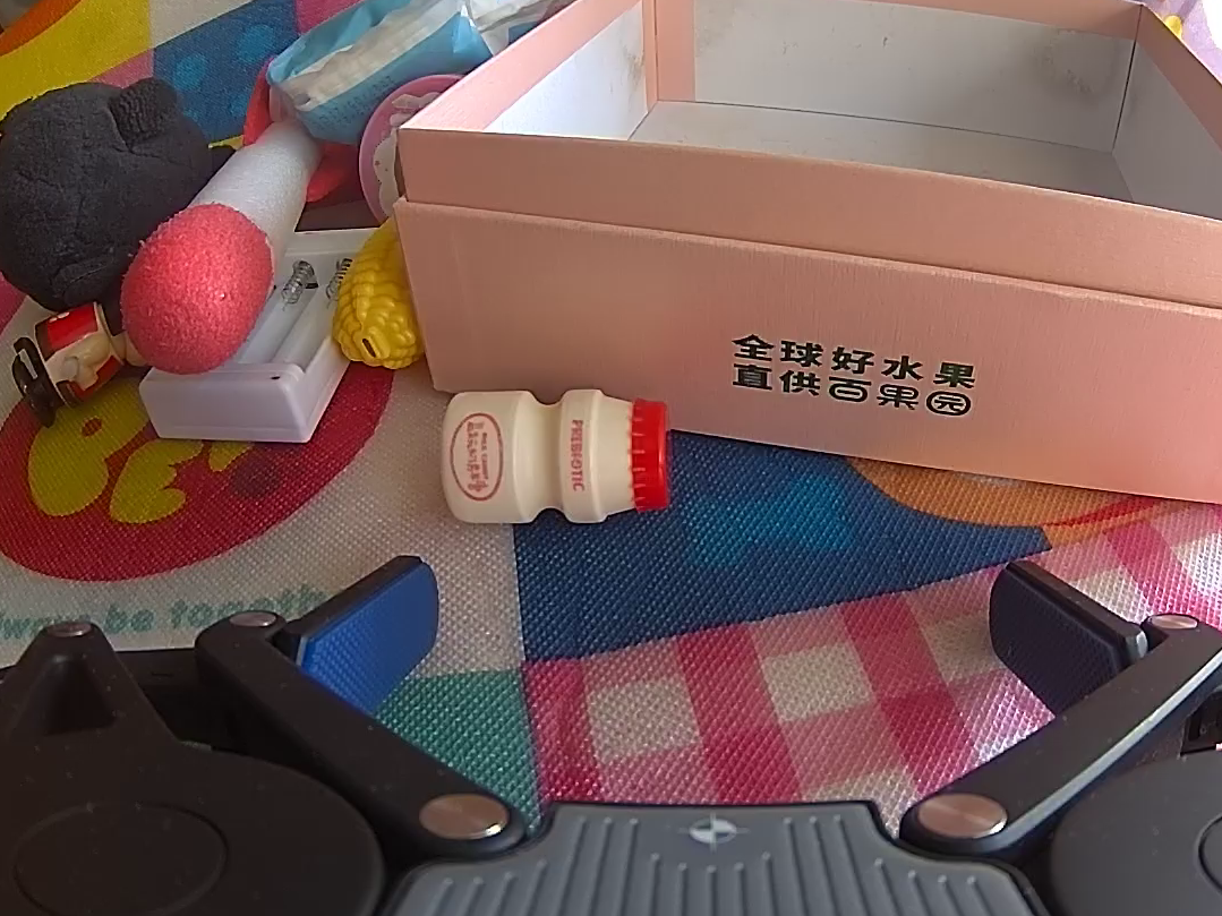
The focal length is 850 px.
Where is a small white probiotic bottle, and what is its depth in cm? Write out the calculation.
Location: (589, 455)
Edges: (441, 457), (666, 454)
Size in the image = sqrt((666 - 441)^2 + (457 - 454)^2) = 225 px
Actual size: about 4.2 cm
Distance from the camera = focal length * actual size / size in the image = 850 * 4.2 / 225 = 15.9 cm
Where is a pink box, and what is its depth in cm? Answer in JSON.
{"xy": [872, 210], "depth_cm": 14.3}
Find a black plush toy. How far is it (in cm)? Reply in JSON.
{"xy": [92, 164], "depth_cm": 18.0}
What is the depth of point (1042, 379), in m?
0.15
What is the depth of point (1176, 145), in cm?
23.3
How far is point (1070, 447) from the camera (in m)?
0.16
